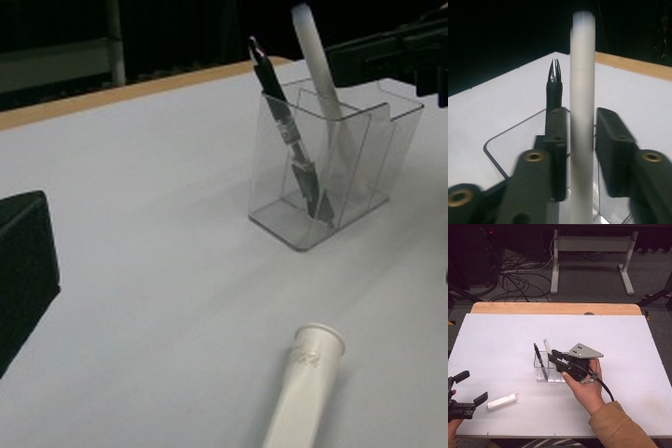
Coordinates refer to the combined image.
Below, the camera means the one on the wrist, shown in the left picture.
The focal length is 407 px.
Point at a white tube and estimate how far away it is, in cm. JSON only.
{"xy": [306, 383], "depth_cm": 18.7}
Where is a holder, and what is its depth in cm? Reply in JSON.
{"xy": [332, 168], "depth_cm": 26.1}
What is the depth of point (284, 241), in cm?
30.4
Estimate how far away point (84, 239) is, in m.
0.296
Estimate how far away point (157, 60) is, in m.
2.582
